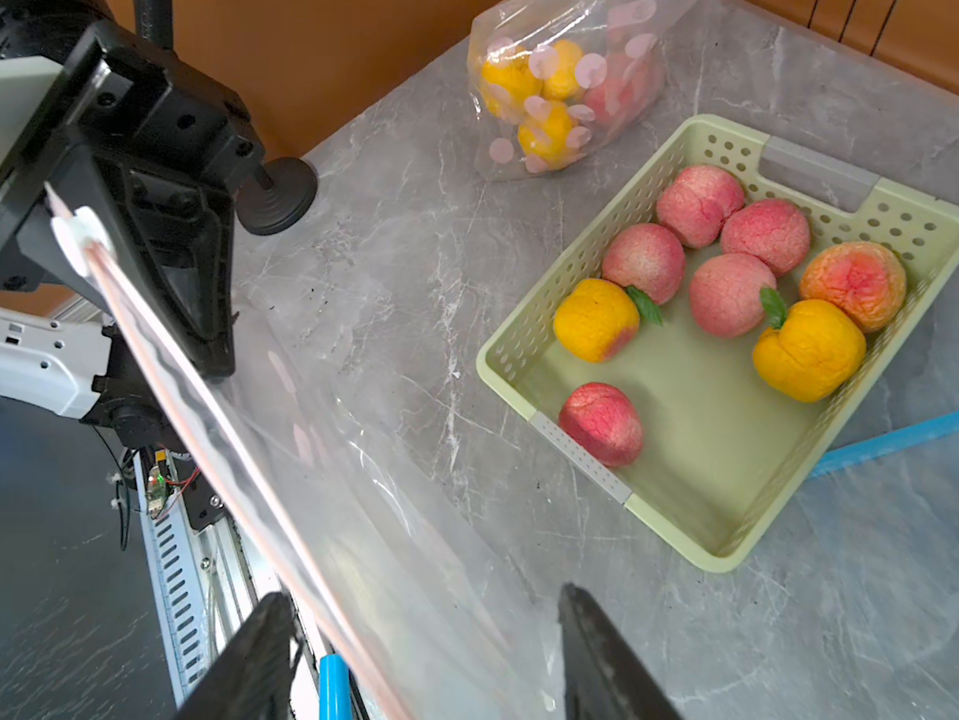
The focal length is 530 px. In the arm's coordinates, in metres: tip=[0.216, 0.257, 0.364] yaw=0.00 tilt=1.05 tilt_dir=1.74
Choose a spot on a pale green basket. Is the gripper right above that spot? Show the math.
Pale green basket: pixel (737, 443)
Spot straight below the gripper: (567, 659)
Error right in the picture ≈ 0.145 m
Error up in the picture ≈ 0.132 m
Picture right, in the arm's axes = (cos(yaw), sin(yaw)) = (cos(0.00), sin(0.00)) = (1.000, 0.000)
Picture up, in the arm's axes = (-sin(yaw), cos(yaw)) = (0.000, 1.000)
Move = error right × picture right + error up × picture up = 0.145 × (1.000, 0.000) + 0.132 × (0.000, 1.000) = (0.145, 0.132) m
Target = tip + move = (0.216, 0.257) + (0.145, 0.132) = (0.361, 0.389) m
Distance to move = √(0.145² + 0.132²) = 0.196 m
Lined up (within 0.02 m)? 0.196 ≥ 0.02, so no
